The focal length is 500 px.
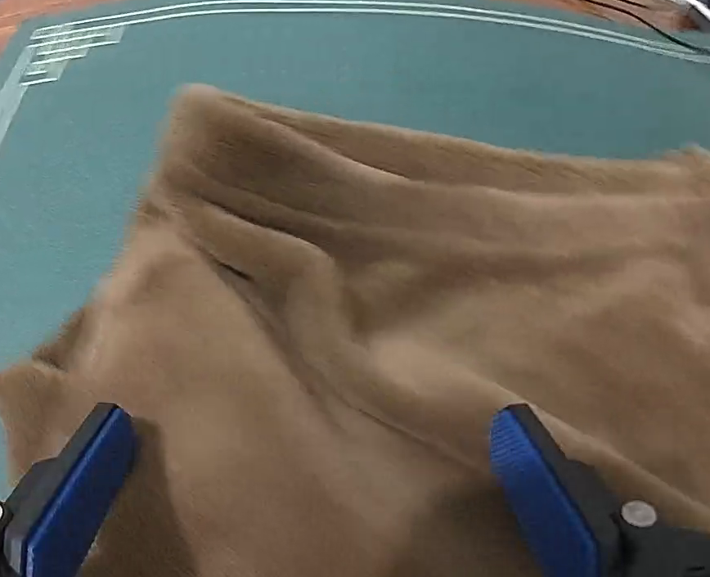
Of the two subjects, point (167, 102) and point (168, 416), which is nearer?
point (168, 416)

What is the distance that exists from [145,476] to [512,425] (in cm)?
8.7

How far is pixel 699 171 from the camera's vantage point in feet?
0.73

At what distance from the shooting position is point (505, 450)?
0.11m

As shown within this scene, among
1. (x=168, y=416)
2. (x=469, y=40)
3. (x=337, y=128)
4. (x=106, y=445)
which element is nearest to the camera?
(x=106, y=445)

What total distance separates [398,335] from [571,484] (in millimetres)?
83

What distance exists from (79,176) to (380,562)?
0.739 ft

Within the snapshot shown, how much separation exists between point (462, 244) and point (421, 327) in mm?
36

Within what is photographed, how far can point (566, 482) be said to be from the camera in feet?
0.27

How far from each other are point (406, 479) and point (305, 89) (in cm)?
22.9

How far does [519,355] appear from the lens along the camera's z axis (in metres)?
0.16

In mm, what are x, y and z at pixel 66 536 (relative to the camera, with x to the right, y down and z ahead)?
(-50, 45, 71)

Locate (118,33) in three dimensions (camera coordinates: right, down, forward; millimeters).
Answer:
(-169, -186, 302)

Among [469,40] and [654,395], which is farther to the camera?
[469,40]

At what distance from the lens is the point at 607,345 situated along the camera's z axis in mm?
153

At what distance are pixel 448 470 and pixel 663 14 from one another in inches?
24.07

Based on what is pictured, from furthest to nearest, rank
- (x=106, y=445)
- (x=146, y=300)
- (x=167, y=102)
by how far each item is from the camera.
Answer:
(x=167, y=102), (x=146, y=300), (x=106, y=445)

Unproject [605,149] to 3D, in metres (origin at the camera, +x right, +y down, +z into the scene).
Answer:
(0.160, -0.086, 0.281)

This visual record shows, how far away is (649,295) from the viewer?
0.543ft

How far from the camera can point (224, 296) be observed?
14.2 centimetres

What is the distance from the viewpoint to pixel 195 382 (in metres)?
0.12

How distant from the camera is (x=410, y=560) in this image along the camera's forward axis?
107 mm

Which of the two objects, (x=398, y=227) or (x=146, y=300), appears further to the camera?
(x=398, y=227)
